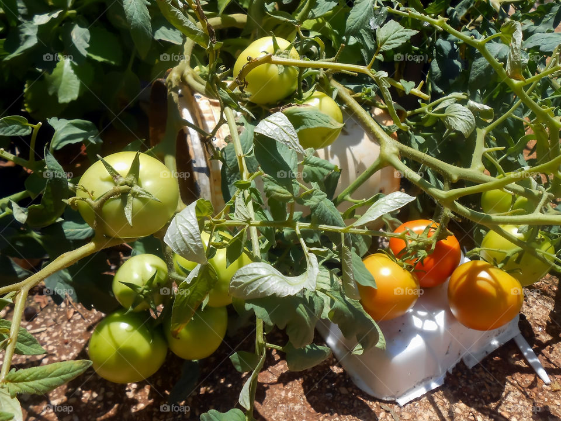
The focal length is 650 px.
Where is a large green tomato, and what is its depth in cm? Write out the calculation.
Pixel: (141, 206)
Endpoints: (78, 195), (179, 196)
Apparent size = √((179 − 78)² + (196 − 195)²) = 101 px
Physical size ≈ 7.2 cm
Depth = focal length × physical size ÷ apparent size = 650 × 7.2 ÷ 101 = 46.3 cm
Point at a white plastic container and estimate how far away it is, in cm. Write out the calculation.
Pixel: (419, 349)
Endpoints: (339, 361), (519, 333)
Apparent size = √((519 − 339)² + (361 − 333)²) = 182 px
Physical size ≈ 16.9 cm
Depth = focal length × physical size ÷ apparent size = 650 × 16.9 ÷ 182 = 60.4 cm
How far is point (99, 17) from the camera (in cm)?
60.4
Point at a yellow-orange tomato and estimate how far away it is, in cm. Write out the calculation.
Pixel: (484, 296)
Endpoints: (449, 282), (519, 310)
Apparent size = √((519 − 449)² + (310 − 282)²) = 75 px
Physical size ≈ 6.7 cm
Depth = focal length × physical size ÷ apparent size = 650 × 6.7 ÷ 75 = 58.1 cm
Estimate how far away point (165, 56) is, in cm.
63.1
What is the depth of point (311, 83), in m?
0.61
